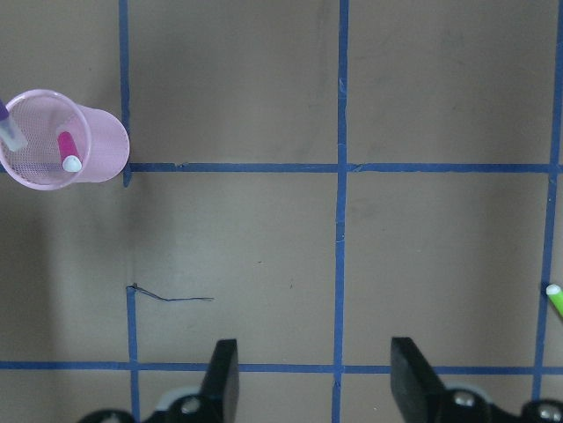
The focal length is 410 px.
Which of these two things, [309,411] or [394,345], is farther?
[309,411]

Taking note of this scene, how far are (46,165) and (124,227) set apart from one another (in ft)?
0.345

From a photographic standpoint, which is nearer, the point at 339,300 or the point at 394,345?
the point at 394,345

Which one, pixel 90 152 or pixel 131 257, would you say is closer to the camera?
pixel 90 152

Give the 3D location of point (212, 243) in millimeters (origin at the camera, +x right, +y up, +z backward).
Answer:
(-83, -38, -479)

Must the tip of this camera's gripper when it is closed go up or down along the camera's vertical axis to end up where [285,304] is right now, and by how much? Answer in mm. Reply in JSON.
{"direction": "down", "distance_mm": 52}

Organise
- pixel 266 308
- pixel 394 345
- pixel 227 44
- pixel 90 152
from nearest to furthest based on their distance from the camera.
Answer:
pixel 394 345
pixel 90 152
pixel 227 44
pixel 266 308

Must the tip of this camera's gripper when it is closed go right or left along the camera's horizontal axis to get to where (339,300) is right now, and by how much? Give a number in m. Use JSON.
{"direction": "right", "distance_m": 0.054}

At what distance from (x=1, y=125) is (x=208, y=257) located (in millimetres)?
241

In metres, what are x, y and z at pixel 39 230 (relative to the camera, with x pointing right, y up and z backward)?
(-0.288, -0.022, -0.481)

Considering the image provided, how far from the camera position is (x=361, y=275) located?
0.479 meters

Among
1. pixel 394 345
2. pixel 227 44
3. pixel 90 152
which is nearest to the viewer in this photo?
pixel 394 345

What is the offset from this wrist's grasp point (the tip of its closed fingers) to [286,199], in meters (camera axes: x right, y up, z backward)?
(-0.008, 0.071, -0.311)

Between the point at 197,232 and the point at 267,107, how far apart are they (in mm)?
165

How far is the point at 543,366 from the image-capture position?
48.6 centimetres

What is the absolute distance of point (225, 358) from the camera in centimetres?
13.8

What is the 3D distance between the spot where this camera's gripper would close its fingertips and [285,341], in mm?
344

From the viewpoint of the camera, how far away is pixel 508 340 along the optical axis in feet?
1.586

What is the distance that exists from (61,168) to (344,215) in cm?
32.0

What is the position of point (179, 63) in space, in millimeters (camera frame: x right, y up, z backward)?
(-117, 166, -457)

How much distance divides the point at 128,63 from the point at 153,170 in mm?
121

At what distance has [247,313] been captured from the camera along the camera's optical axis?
0.487 meters

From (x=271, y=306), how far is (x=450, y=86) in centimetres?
32.2

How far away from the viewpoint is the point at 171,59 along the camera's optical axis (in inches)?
18.00

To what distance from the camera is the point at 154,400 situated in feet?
1.646

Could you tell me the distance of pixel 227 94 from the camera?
18.12 inches

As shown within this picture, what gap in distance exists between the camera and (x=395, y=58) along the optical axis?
452 millimetres
